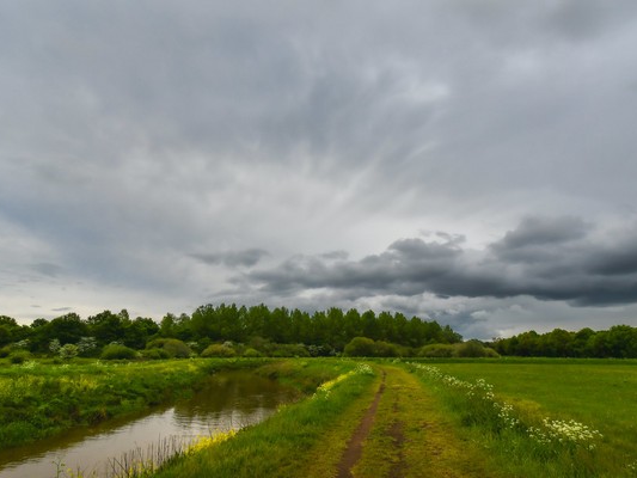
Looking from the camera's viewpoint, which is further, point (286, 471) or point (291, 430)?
point (291, 430)

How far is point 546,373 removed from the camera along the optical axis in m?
50.8

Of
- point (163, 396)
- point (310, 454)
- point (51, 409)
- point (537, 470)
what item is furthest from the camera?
point (163, 396)

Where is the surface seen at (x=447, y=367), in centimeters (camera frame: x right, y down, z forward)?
(2074, 2075, 6244)

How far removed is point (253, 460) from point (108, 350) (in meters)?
77.8

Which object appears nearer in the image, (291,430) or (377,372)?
(291,430)

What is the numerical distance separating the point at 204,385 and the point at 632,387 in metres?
45.6

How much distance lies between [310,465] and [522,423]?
848 cm

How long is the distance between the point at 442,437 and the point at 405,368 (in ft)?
147

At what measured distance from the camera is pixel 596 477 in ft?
30.6

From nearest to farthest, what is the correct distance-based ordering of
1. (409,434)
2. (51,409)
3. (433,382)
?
(409,434) < (51,409) < (433,382)

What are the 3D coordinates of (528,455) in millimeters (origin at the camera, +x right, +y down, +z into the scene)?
(6142, 6363, 11184)

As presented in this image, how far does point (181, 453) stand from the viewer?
13673 mm

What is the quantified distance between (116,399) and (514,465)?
29.8 m

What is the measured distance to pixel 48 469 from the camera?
17544 mm

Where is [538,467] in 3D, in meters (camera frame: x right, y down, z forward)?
(5.88, 6.15, 10.23)

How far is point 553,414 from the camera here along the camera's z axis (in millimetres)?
19236

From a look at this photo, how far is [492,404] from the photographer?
18.2 meters

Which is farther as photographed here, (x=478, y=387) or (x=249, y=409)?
(x=249, y=409)

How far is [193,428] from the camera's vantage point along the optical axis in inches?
1020

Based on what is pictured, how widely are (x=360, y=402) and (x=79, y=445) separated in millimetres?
14932

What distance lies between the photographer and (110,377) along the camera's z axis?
35.2 m

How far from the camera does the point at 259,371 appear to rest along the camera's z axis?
71.1 m
